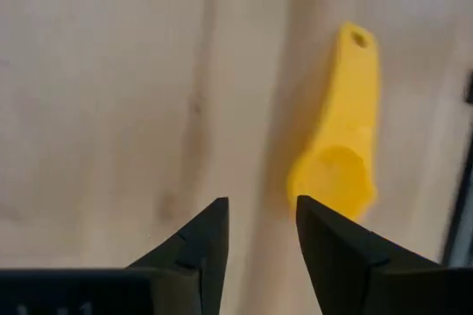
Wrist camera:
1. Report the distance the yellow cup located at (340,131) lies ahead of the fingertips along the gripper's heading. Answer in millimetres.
68
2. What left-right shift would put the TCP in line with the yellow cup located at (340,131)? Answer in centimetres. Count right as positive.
5.2
